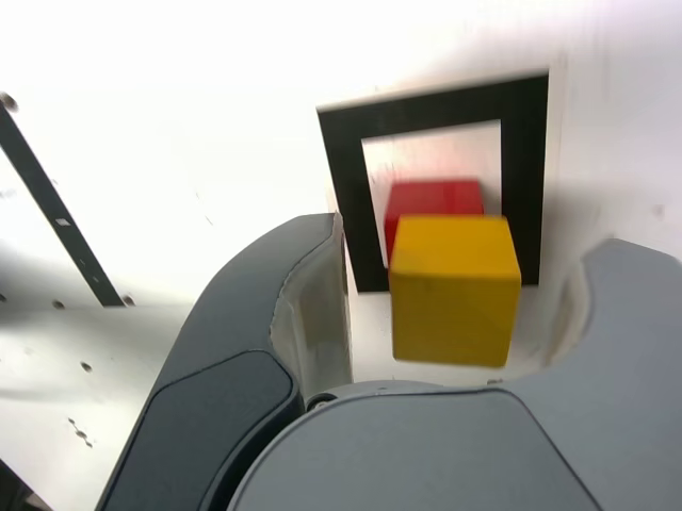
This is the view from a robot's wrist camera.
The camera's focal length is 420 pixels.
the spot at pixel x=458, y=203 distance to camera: 17.7 centimetres
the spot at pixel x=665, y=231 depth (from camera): 18.9 centimetres
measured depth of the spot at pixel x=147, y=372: 33.0 centimetres
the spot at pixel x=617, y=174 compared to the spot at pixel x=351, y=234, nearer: The spot at pixel x=617, y=174
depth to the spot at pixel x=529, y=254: 20.9 centimetres
